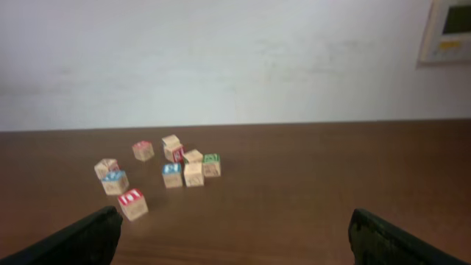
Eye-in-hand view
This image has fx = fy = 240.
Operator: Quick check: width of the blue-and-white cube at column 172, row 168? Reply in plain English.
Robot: To grasp the blue-and-white cube at column 172, row 168, the gripper must open about 1.3 inches.
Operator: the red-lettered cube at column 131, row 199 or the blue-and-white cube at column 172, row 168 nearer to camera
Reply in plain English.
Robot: Between the red-lettered cube at column 131, row 199 and the blue-and-white cube at column 172, row 168, the one closer to the camera is the red-lettered cube.
